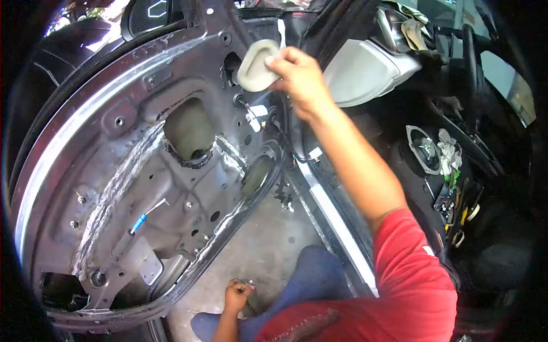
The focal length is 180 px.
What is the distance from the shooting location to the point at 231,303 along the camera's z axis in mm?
481

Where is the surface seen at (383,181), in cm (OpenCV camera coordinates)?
(19.7, 1.4, 27.9)

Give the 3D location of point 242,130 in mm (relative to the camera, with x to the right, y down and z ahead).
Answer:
(-75, -98, 387)

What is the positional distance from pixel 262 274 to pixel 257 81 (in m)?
0.961

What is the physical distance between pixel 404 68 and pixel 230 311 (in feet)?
2.872

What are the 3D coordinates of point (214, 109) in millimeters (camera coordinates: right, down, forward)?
(-118, -123, 311)

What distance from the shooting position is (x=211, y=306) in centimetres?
78.7

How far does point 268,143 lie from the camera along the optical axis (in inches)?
21.33

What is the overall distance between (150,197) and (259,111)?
26.0cm

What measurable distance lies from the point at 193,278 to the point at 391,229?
638mm

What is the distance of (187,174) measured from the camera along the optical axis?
1.031 feet

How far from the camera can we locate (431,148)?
413mm

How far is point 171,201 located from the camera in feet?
0.946

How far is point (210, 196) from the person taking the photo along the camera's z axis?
1.382 feet

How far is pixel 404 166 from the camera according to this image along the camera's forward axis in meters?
0.472

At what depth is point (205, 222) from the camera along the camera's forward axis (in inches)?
17.44
